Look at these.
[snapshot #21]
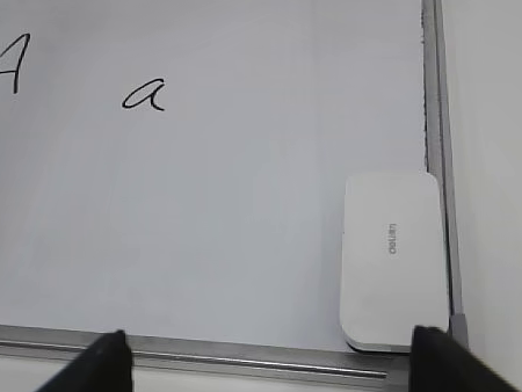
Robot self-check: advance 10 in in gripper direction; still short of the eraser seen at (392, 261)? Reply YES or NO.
NO
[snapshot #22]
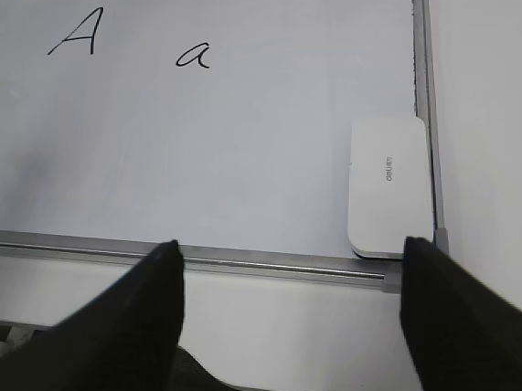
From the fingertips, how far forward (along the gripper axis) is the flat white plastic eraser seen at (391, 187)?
about 8.3 in
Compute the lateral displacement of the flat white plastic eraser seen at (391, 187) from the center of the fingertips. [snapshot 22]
right: 3.2 in
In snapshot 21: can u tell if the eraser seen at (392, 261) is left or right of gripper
right
